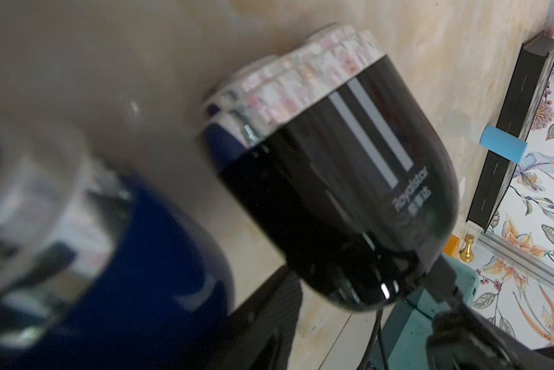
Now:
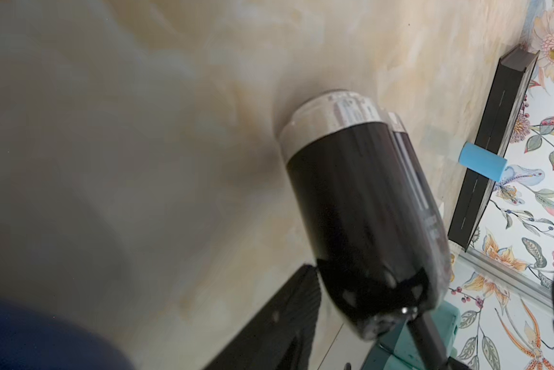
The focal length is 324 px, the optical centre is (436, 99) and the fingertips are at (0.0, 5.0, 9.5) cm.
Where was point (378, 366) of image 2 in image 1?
[403, 318]
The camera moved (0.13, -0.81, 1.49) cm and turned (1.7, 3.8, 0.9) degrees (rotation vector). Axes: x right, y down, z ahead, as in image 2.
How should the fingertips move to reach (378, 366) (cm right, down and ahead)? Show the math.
In image 1: (403, 318)
Lens distortion: small
Without the rotation = (403, 318) rotated by (-1.7, -3.8, -0.9) degrees = (384, 335)
Disparity in y = 335 - 366 = -31 px
Pixels from centre = 335 - 99 = 236 px
Depth = (focal length * move down - pixels from centre * move ahead) / disparity = (324 * (-0.81) - 236 * 1.49) / (-31) = (-262.44 - 351.64) / (-31) = -614.08 / (-31) = 19.8 cm
Right of the camera ≈ -3.6 cm
Down from the camera ≈ 15.3 cm
From the fingertips = (right, down, depth) - fingertips = (-3.6, 15.3, 19.8) - (0.0, 5.0, 9.5) = (-3.6, 10.3, 10.3) cm
Between the fingers? no
